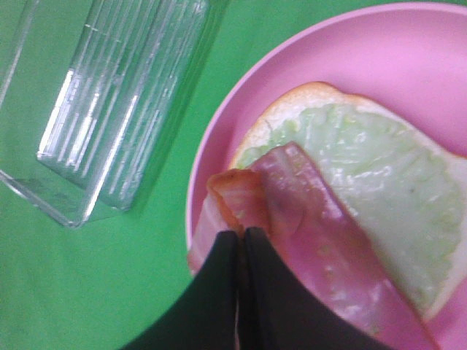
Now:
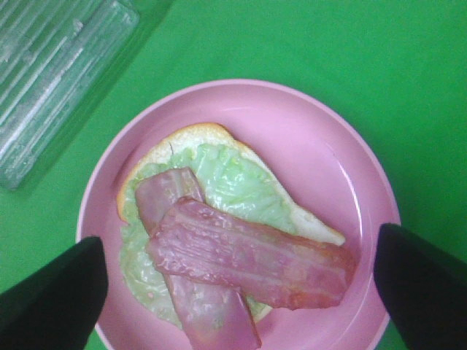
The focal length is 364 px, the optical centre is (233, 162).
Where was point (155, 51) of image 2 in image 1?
[231, 30]
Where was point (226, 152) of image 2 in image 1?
[336, 111]
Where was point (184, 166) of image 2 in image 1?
[288, 142]
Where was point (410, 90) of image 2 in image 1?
out of view
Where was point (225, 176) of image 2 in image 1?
[341, 141]
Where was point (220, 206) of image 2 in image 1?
[343, 179]
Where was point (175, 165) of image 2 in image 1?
[277, 144]
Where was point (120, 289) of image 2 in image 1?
hidden
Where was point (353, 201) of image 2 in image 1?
out of view
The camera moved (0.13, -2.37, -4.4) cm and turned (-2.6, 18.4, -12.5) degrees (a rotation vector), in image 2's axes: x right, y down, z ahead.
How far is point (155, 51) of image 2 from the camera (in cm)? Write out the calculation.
Match in image 1: (231, 30)
Lens distortion: small
Corrected for the turn = (231, 30) rotated by (2.6, -18.4, 12.5) degrees = (143, -5)
Parallax in y = -5 - 51 = -56 px
Pixels from centre = -5 - 162 = -167 px
Depth = (focal length * move down - pixels from centre * move ahead) / parallax = (364 * (-2.37) - (-167) * (-4.4)) / (-56) = (-862.68 - 734.8) / (-56) = -1597.48 / (-56) = 28.5 cm
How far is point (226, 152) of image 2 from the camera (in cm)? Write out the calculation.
Match in image 1: (336, 111)
Lens distortion: small
Corrected for the turn = (336, 111) rotated by (2.6, -18.4, 12.5) degrees = (228, 107)
Parallax in y = 107 - 152 = -45 px
Pixels from centre = 107 - 162 = -55 px
Depth = (focal length * move down - pixels from centre * move ahead) / parallax = (364 * (-2.37) - (-55) * (-4.4)) / (-45) = (-862.68 - 242) / (-45) = -1104.68 / (-45) = 24.5 cm
